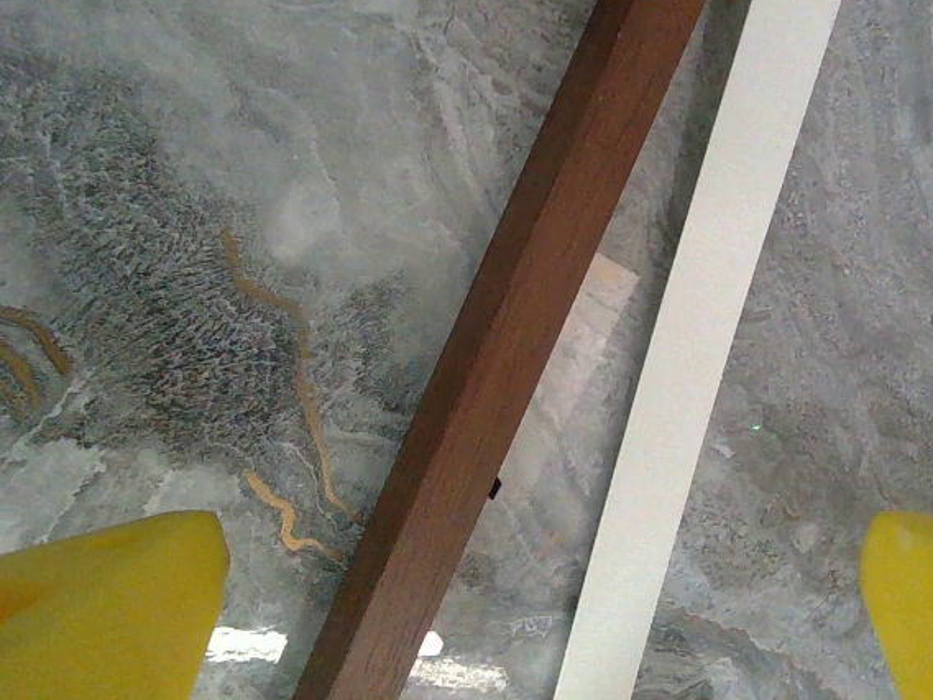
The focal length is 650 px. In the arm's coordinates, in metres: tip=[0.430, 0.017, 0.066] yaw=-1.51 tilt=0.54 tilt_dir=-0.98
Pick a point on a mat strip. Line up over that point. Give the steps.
Mat strip: pixel (707, 306)
Going straight down, the gripper lands at: (455, 456)
Offset right in the image ≈ 0.069 m
Offset up in the image ≈ 0.023 m
Image right, in the arm's axes = (cos(yaw), sin(yaw)) = (cos(-1.51), sin(-1.51)) = (0.061, -0.998)
Image up, in the arm's axes = (-sin(yaw), cos(yaw)) = (0.998, 0.061)
Move = offset right × image right + offset up × image up = 0.069 × (0.061, -0.998) + 0.023 × (0.998, 0.061) = (0.027, -0.067) m
Goal = tip + move = (0.430, 0.017) + (0.027, -0.067) = (0.457, -0.050) m
Length of the move = √(0.027² + (-0.067)²) = 0.072 m
Already lined up (within 0.02 m)? 0.072 ≥ 0.02, so no
